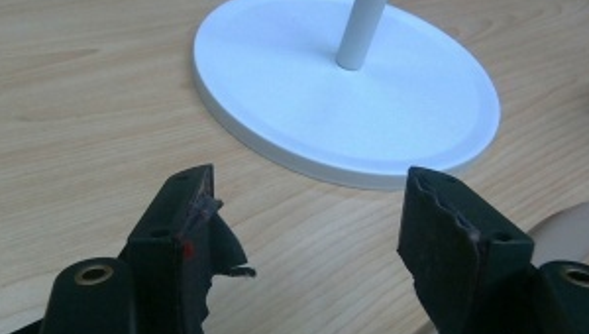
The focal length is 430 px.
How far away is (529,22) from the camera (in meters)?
0.430

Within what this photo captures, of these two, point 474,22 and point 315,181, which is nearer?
point 315,181

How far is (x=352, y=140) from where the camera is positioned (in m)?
0.246

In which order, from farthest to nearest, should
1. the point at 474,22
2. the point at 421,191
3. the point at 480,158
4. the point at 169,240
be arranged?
the point at 474,22
the point at 480,158
the point at 421,191
the point at 169,240

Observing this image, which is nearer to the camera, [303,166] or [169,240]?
[169,240]

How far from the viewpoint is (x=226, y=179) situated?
8.71 inches

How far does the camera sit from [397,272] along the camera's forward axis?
20.3 cm

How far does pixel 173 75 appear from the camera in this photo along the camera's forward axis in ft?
0.888

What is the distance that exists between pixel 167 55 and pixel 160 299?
0.784 feet

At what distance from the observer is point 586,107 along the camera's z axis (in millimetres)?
341

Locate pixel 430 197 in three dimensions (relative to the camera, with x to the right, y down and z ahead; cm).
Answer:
(2.9, 0.7, 9.2)

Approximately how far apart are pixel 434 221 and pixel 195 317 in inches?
2.08

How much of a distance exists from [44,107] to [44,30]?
80mm

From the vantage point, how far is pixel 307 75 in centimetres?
28.1

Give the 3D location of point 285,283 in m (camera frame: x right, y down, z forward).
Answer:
(-0.004, 0.052, 0.187)

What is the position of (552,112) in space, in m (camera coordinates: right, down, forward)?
(0.190, -0.039, 0.326)

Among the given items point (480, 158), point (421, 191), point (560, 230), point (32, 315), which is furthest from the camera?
point (480, 158)

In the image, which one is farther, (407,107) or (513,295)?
(407,107)

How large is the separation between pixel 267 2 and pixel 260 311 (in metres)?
0.248

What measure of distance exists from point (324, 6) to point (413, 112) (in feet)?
0.427

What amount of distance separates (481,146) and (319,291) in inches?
5.64

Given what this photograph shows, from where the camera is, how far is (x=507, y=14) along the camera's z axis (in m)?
0.433

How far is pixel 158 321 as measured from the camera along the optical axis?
75mm
